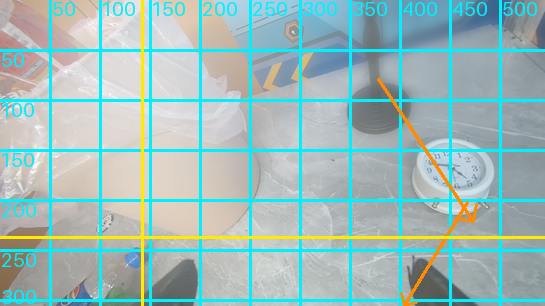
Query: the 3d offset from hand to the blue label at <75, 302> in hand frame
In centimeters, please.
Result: left by 34cm; down by 26cm; forward by 13cm
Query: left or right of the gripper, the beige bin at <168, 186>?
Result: left
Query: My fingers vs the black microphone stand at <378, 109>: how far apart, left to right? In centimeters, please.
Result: right by 14cm
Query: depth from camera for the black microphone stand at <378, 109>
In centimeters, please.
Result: 40cm
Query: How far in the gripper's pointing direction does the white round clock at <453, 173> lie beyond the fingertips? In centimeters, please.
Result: 16cm
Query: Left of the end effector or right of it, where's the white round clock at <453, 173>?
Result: right
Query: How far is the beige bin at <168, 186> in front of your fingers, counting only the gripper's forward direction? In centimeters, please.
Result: 16cm
